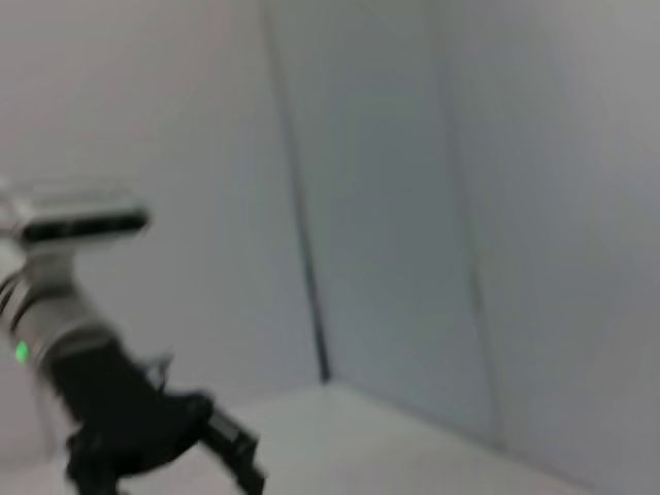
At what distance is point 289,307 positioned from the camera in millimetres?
1008

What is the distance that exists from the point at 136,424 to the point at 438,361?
44.0 centimetres

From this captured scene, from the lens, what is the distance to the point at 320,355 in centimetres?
103.3

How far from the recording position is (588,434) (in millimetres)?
549

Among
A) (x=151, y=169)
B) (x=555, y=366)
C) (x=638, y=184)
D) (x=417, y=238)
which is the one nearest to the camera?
(x=638, y=184)

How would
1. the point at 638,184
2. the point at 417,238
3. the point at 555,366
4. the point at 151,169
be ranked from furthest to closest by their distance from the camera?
the point at 151,169, the point at 417,238, the point at 555,366, the point at 638,184

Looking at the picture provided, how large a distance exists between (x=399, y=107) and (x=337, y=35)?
15.8cm

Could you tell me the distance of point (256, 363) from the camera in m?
0.983

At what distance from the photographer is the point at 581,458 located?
562 mm

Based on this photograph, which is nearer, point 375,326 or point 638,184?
point 638,184

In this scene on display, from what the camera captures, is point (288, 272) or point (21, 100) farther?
point (288, 272)

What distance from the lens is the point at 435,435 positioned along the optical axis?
2.453ft

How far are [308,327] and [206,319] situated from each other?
0.563ft

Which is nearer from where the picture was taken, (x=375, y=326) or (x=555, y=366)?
(x=555, y=366)

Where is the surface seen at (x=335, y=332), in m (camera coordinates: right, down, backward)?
(-0.002, 0.131, -0.975)

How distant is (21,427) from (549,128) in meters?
0.751

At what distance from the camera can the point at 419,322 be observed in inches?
29.76

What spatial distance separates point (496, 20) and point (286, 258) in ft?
1.798

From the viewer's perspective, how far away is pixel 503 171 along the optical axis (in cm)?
58.2

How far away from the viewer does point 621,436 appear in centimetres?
51.7

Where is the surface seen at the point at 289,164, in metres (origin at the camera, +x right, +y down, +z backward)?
(-0.077, -0.137, -1.007)

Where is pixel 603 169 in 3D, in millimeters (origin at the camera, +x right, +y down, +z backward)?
(204, -61, -483)

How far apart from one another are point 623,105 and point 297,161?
0.591 m
